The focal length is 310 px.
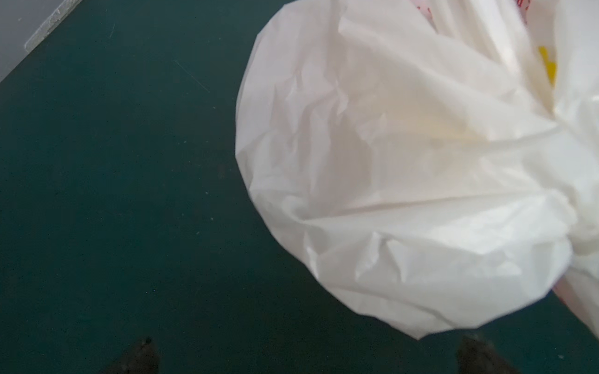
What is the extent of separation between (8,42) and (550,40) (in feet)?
1.331

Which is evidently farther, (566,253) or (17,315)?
(17,315)

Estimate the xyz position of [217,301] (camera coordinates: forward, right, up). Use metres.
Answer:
(0.158, -0.041, -0.054)

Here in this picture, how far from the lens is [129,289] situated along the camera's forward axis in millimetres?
161

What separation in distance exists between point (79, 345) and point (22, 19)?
316 millimetres

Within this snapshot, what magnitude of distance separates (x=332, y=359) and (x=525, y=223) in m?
0.109

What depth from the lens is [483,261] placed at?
6.8cm

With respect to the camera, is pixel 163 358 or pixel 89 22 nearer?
pixel 163 358

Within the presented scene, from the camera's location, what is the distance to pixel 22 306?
0.155 metres

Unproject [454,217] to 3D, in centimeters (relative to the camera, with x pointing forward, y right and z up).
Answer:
(6.7, 3.4, -0.6)

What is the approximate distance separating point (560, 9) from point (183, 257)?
6.91 inches

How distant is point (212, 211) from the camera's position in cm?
18.5

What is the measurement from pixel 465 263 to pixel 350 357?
0.317 ft

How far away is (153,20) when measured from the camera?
299mm

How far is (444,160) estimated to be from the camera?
70mm

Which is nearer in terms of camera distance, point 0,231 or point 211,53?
point 0,231

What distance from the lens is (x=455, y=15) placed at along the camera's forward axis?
0.081 meters

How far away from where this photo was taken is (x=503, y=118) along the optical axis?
66 millimetres

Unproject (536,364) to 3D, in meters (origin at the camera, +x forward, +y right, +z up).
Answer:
(0.144, 0.112, -0.078)

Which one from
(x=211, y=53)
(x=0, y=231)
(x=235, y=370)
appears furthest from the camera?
(x=211, y=53)

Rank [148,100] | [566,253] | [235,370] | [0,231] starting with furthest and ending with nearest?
[148,100] → [0,231] → [235,370] → [566,253]

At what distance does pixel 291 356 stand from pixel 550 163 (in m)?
0.126

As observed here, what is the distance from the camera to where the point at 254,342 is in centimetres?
14.8
